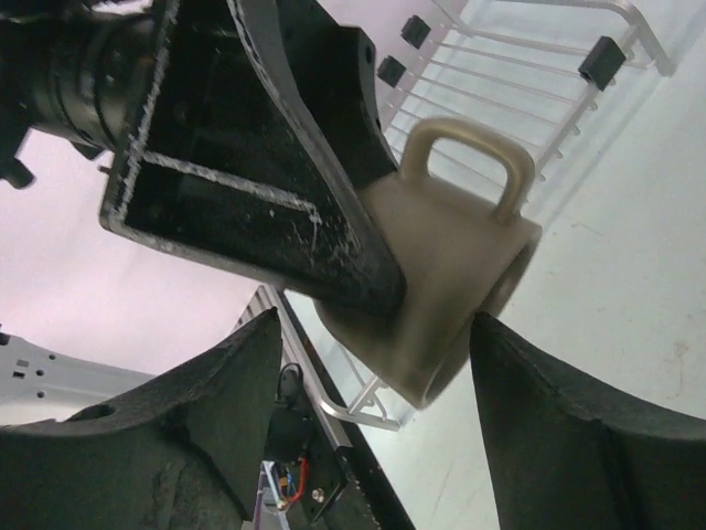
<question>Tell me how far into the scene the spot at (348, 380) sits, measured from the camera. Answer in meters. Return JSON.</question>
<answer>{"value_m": 0.576}</answer>
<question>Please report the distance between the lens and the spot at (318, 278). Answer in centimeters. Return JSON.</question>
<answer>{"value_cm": 12.7}</answer>
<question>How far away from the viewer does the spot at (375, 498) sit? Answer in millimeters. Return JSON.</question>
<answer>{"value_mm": 481}</answer>
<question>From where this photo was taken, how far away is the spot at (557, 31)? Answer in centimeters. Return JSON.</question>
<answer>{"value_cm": 50.7}</answer>
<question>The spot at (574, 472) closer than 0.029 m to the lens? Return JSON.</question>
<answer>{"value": false}</answer>
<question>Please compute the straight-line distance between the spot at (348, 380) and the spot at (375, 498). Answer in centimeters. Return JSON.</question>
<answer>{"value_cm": 13.9}</answer>
